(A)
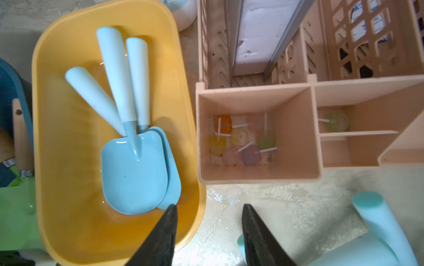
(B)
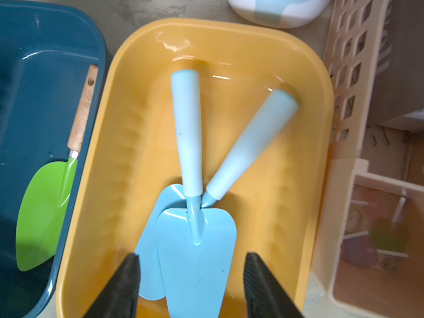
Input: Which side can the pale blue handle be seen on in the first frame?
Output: Left
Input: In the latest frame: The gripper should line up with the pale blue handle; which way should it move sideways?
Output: Right
